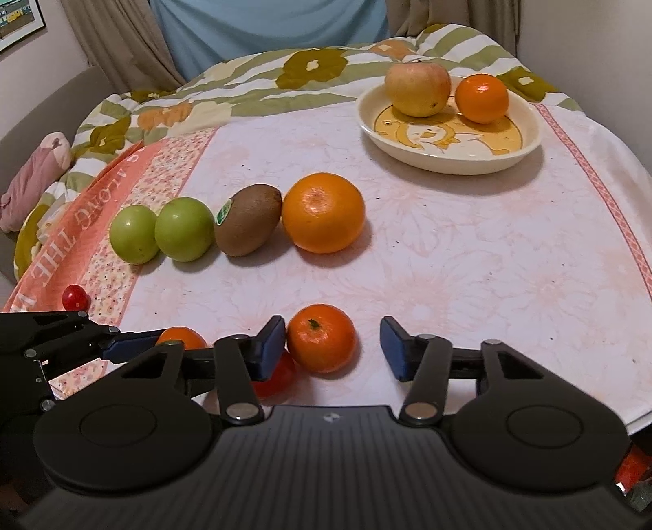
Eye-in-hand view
3D dist the big orange @ [322, 214] to the apple @ [184, 223] ... 110 mm
true width of the big orange @ [322, 214] ... 56 mm
the red tomato @ [284, 374] depth value ... 151 mm
